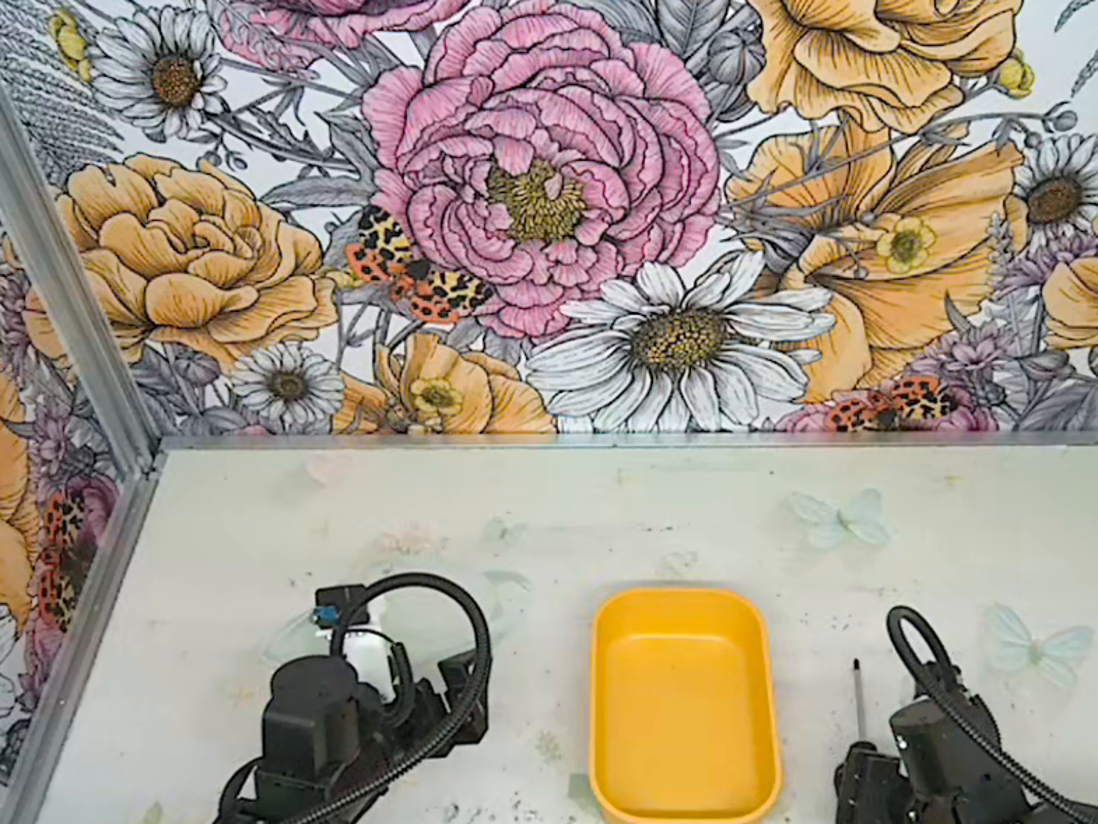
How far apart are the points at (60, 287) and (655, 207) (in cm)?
60.5
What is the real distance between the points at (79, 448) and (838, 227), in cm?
84.0
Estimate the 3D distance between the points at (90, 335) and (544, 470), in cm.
50.5
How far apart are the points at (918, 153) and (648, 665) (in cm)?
55.4
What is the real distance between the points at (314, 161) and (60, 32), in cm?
22.7
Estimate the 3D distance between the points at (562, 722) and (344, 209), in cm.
54.5
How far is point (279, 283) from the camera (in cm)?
111.0
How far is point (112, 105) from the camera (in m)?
0.966
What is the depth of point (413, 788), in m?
0.956
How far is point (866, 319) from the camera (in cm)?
115.5
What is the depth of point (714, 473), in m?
1.225
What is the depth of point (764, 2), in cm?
90.4
